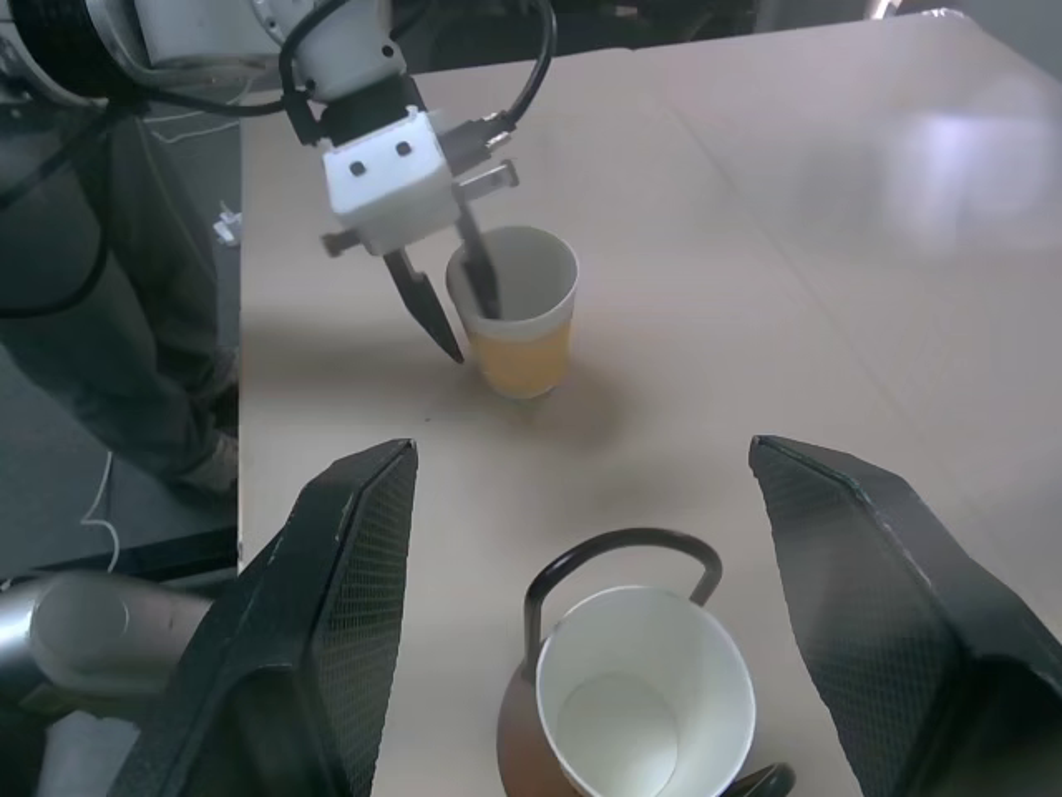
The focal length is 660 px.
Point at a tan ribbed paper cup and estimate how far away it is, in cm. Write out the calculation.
Position in the image: (521, 347)
Edges: (500, 393), (517, 226)
Apparent span = sqrt((517 - 500)^2 + (393 - 226)^2) = 168 px
True span ≈ 9.9 cm
Depth = focal length * true span / apparent span = 660 * 9.9 / 168 = 38.9 cm
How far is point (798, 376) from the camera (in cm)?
42.1
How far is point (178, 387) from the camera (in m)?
0.95
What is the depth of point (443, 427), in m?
0.40
